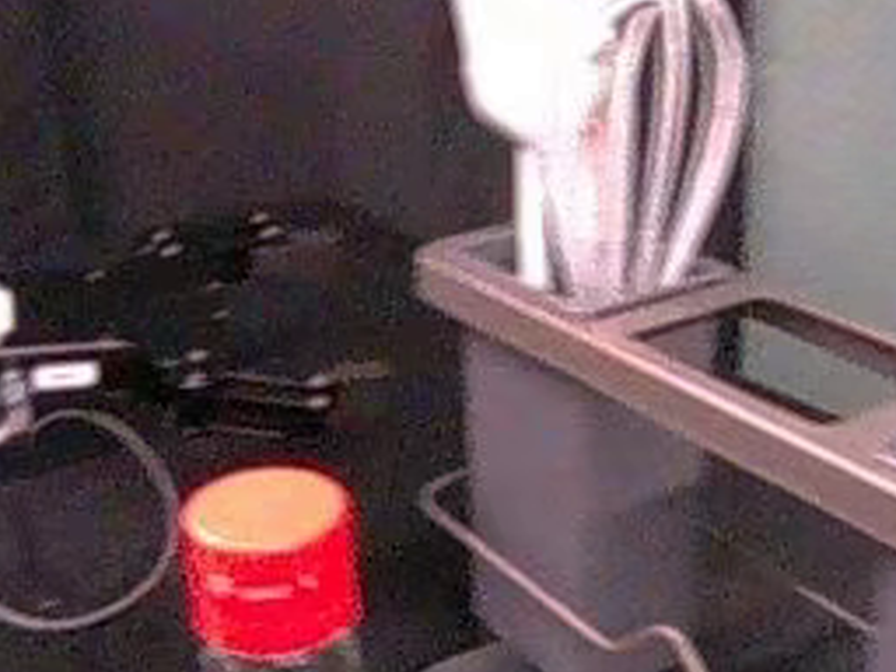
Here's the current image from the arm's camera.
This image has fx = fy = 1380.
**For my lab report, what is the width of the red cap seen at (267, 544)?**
1.1 inches.

